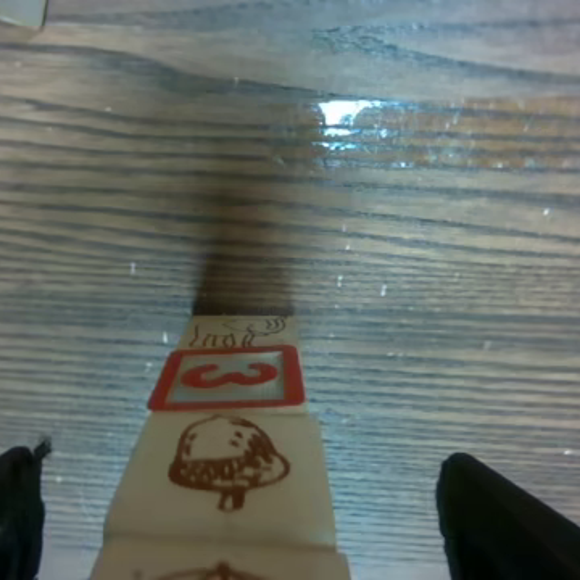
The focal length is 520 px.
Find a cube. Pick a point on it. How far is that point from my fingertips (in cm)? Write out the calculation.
Where the fingertips would meet: at (252, 480), depth ≈ 9.5 cm
Cube: at (223, 477), depth ≈ 7.7 cm
Forward = object depth - fingertip depth = 7.7 - 9.5 = -1.8 cm
Right of the fingertips ≈ -0.4 cm
Down from the fingertips ≈ -0.7 cm
Total distance = √(forward² + right² + down²) = √((-1.8)² + (-0.4)² + (-0.7)²) = 2.0 cm
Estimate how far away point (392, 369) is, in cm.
15.7
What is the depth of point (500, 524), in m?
0.075
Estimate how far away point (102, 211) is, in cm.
14.7
